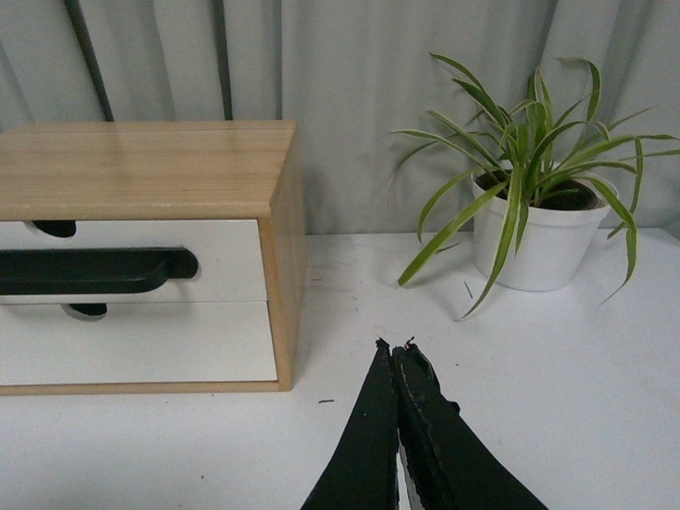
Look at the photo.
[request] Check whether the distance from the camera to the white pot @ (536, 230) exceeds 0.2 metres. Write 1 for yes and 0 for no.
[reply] 1
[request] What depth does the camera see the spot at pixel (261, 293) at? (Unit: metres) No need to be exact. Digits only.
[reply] 0.36
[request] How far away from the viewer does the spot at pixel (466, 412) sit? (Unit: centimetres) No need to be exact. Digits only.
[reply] 41
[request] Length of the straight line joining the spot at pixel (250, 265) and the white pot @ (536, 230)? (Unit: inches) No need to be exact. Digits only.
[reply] 14
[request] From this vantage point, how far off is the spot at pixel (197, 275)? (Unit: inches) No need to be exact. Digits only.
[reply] 14
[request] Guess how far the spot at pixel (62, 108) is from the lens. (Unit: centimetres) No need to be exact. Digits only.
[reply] 57
